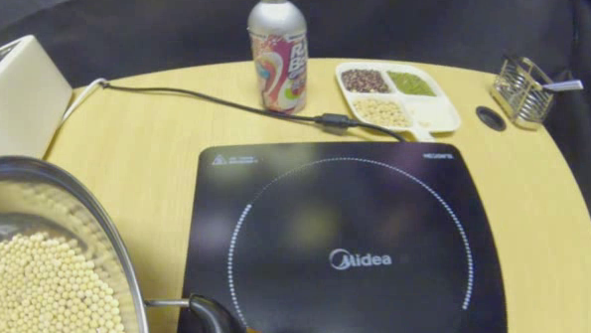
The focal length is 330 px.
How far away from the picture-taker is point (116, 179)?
0.334m

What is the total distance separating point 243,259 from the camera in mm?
232

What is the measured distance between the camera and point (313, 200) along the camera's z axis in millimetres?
269

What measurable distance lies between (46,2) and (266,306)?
2.156ft

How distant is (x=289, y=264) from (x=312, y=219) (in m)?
0.047

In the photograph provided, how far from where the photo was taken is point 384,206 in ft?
0.864

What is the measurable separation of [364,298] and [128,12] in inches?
23.77

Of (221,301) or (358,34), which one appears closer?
(221,301)

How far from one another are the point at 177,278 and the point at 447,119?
1.288ft

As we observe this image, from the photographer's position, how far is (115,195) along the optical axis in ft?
1.046

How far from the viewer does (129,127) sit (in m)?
0.395

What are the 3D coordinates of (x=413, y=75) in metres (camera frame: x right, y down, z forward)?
(0.196, -0.163, 0.459)

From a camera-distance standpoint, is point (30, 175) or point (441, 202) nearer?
point (30, 175)

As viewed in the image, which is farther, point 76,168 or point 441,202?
point 76,168

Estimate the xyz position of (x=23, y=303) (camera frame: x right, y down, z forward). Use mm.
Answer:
(-194, 113, 150)

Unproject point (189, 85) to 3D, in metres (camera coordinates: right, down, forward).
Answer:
(-0.153, -0.144, 0.460)

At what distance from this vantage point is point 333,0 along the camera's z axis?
0.517 m

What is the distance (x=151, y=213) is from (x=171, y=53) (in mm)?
410

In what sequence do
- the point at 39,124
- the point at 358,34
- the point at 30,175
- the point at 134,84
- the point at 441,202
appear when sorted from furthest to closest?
the point at 358,34
the point at 134,84
the point at 39,124
the point at 441,202
the point at 30,175

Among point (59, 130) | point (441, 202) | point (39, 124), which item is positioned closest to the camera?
point (441, 202)

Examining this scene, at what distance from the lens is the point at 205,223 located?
253mm

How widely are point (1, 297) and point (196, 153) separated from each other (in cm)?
27.4

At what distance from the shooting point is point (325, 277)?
0.222m
